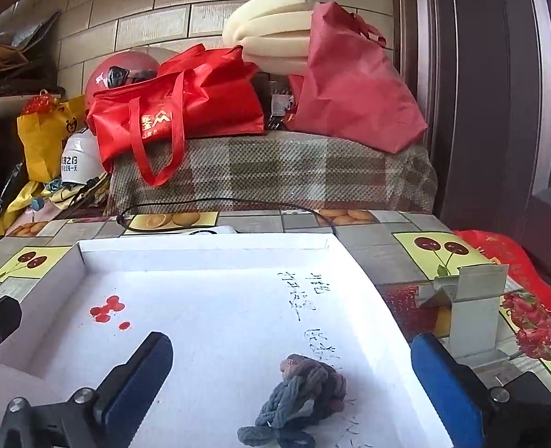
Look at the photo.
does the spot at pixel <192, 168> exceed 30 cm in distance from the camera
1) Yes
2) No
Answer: 1
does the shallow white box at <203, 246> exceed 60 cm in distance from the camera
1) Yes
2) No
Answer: 2
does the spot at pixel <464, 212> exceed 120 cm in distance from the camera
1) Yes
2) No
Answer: 2
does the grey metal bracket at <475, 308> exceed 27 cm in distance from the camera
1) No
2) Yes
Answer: 1
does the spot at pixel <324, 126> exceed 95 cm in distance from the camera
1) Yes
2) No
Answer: 2
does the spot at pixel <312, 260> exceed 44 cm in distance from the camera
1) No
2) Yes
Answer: 1
